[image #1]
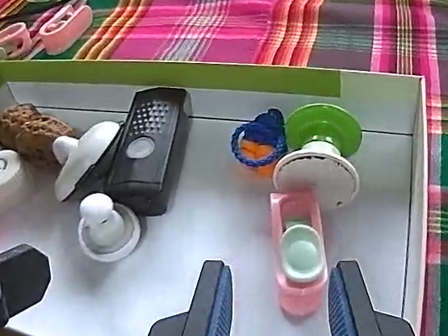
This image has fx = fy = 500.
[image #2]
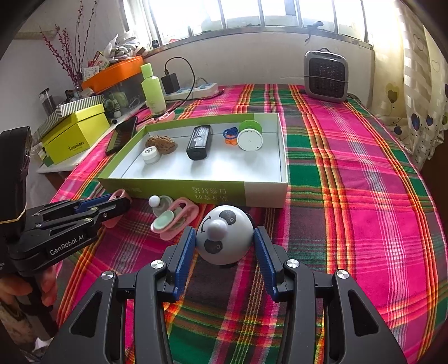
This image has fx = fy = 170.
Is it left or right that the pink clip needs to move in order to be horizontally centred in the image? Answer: Right.
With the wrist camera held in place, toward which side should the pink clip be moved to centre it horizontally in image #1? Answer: Left.
